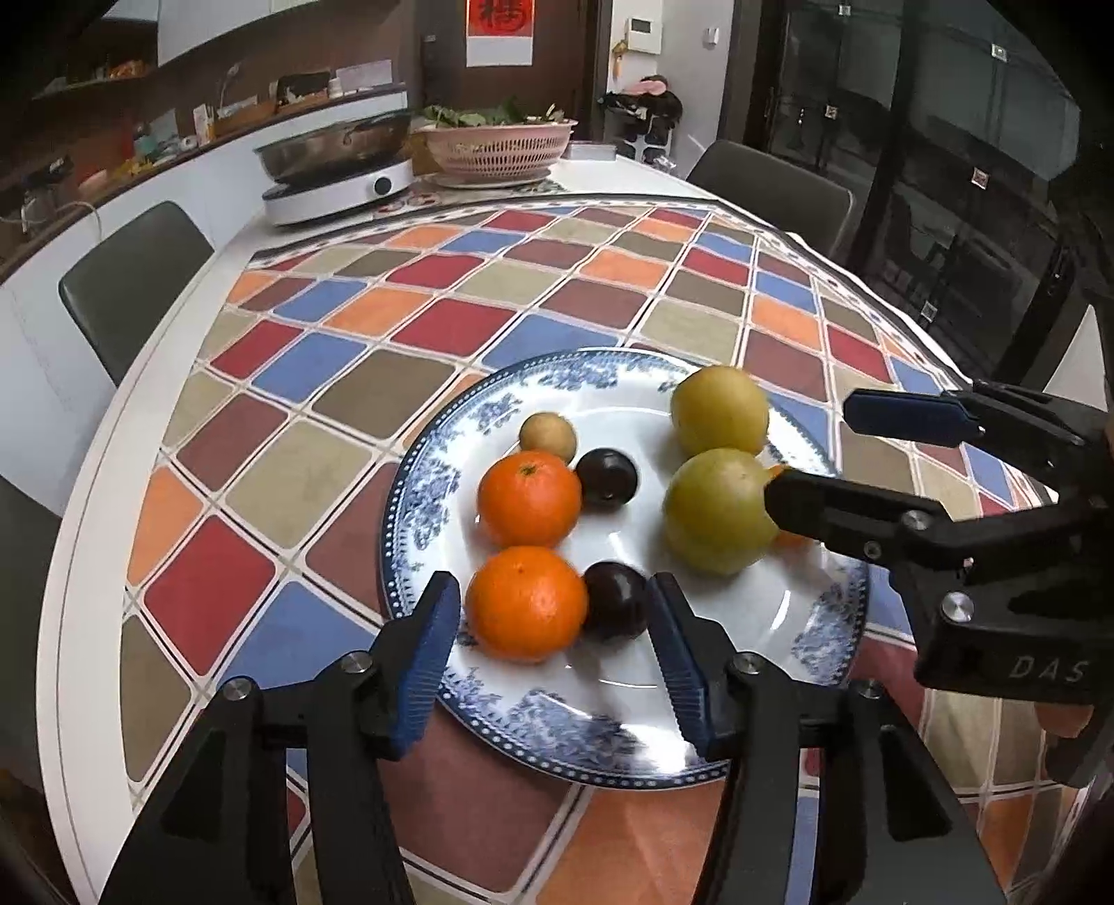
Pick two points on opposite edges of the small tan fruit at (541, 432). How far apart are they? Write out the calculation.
Actual span ≈ 2.5 cm
Endpoints: (520, 426), (576, 443)
Span in pixels = √((576 - 520)² + (443 - 426)²) = 59 px
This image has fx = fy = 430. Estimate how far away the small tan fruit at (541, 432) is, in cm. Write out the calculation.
Depth = focal length × actual span / span in pixels = 430 × 2.5 / 59 = 18.2 cm
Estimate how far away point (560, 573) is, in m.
0.133
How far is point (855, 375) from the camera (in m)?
0.274
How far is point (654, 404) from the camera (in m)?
0.224
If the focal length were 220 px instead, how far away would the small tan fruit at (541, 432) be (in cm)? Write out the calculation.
Depth = focal length × actual span / span in pixels = 220 × 2.5 / 59 = 9.3 cm
